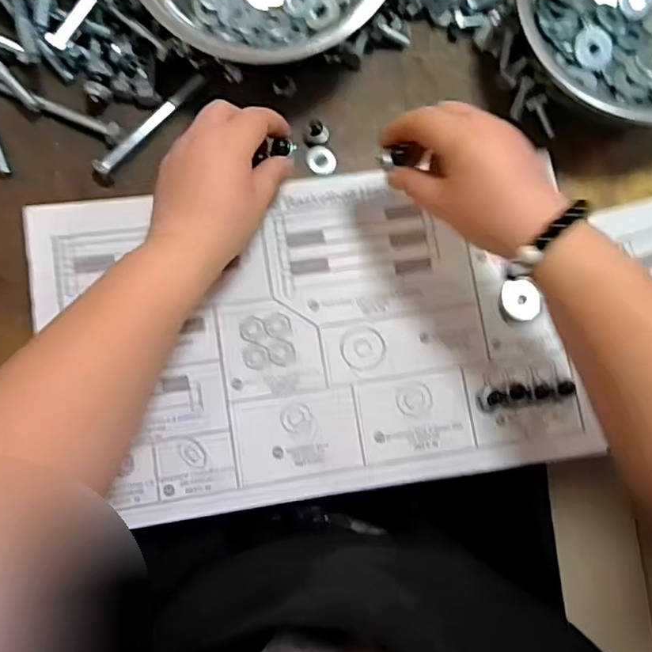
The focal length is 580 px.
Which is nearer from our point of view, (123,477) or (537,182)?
(537,182)

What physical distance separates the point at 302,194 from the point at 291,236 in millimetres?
34

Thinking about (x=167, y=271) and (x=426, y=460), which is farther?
(x=426, y=460)

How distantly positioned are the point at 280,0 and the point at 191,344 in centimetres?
25.9

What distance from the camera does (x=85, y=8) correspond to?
42.0 cm

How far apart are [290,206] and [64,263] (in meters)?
0.162

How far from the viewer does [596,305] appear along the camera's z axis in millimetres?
291

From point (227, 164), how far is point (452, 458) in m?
0.247

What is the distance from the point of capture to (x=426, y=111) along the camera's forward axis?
1.093ft

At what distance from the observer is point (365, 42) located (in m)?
0.442

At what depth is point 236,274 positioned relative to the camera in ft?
1.361

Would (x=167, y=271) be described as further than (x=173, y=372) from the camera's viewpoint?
No

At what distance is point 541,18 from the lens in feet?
1.479

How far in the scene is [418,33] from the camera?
1.481 feet

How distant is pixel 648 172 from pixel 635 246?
6.8 cm

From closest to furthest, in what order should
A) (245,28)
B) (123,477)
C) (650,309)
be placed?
1. (650,309)
2. (123,477)
3. (245,28)

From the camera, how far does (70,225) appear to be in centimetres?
40.2

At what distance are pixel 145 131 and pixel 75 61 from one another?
0.073 metres

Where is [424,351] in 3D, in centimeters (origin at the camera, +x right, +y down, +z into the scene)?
(7.0, 1.8, 41.4)

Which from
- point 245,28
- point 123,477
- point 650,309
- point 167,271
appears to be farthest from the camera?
point 245,28

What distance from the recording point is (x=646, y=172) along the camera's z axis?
45.2 centimetres

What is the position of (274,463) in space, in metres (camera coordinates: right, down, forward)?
(-0.035, 0.094, 0.395)

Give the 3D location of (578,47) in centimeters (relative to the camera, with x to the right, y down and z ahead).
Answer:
(19.6, -21.6, 44.8)
